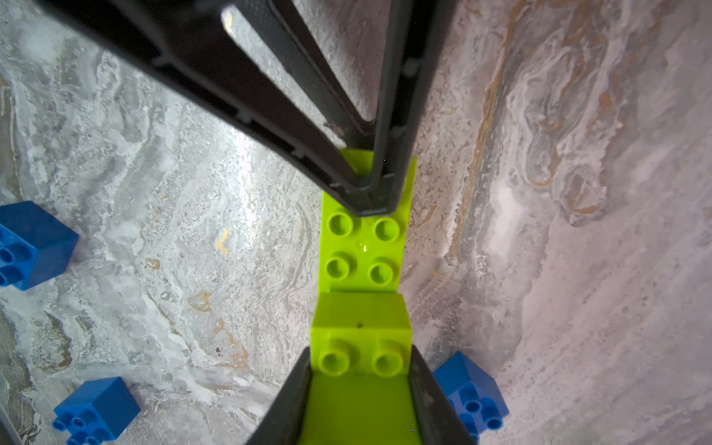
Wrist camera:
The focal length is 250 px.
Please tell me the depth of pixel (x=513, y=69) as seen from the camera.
4.2 in
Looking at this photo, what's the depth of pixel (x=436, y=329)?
5.8 in
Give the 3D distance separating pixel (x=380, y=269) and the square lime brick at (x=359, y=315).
0.7 in
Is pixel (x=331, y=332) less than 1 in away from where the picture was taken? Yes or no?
no
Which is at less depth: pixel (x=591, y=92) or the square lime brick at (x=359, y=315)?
the square lime brick at (x=359, y=315)
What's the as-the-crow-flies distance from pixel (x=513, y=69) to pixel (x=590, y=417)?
7.9 in
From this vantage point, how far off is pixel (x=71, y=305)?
6.4 in
